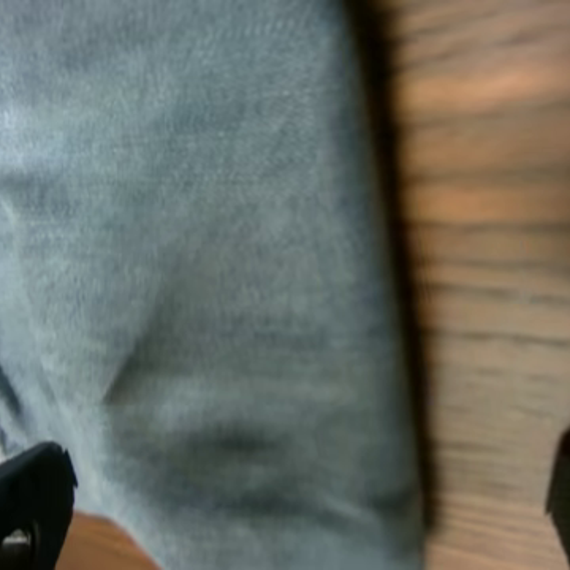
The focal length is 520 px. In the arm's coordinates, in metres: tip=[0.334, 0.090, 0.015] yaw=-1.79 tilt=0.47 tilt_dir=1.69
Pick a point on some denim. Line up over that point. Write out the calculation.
Denim: pixel (92, 157)
Where the gripper would land: (349, 405)
Error right in the image ≈ -0.059 m
Error up in the image ≈ 0.045 m
Image right, in the arm's axes = (cos(yaw), sin(yaw)) = (cos(-1.79), sin(-1.79)) = (-0.217, -0.976)
Image up, in the arm's axes = (-sin(yaw), cos(yaw)) = (0.976, -0.217)
Move = error right × image right + error up × image up = -0.059 × (-0.217, -0.976) + 0.045 × (0.976, -0.217) = (0.057, 0.048) m
Target = tip + move = (0.334, 0.090) + (0.057, 0.048) = (0.391, 0.138) m
Length of the move = √(0.057² + 0.048²) = 0.075 m
Lined up before the move (within 0.02 m)? 0.075 ≥ 0.02, so no
